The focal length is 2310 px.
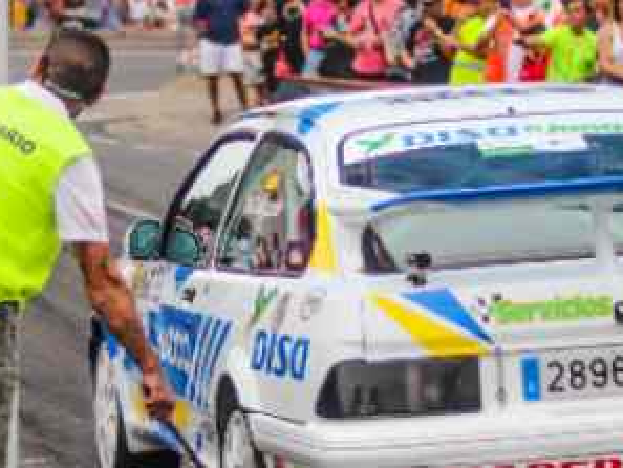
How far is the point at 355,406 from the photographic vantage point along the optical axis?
22.9ft

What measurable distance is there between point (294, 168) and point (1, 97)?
140 cm

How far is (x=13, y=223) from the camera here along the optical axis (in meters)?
6.99

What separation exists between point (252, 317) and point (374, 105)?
3.44ft

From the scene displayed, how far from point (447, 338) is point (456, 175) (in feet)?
3.11

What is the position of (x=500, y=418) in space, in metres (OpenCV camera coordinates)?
(0.57, 0.56, 7.03)

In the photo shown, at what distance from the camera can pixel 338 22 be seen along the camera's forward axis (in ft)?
79.4

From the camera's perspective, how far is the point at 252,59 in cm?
2672

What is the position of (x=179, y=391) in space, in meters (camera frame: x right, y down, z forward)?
(-0.50, 0.60, 8.79)

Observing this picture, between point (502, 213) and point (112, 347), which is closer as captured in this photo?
point (502, 213)

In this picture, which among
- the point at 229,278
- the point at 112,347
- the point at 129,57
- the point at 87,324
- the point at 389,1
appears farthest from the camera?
the point at 129,57

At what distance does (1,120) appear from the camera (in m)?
6.98

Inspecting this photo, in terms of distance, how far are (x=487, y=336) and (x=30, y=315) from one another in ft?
28.3

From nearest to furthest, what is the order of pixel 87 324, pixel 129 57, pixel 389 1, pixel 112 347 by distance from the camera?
pixel 112 347 → pixel 87 324 → pixel 389 1 → pixel 129 57

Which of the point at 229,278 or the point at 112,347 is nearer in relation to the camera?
the point at 229,278

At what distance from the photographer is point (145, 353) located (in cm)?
712

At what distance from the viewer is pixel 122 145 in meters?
25.8

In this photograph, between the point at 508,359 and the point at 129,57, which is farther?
the point at 129,57

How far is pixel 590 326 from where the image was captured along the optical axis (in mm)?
7161

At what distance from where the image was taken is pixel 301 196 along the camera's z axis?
25.9 ft

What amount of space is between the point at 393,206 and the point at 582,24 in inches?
405

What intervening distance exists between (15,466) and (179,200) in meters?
1.78

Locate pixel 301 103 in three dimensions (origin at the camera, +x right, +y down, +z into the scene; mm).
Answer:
(-40, -489, 8712)
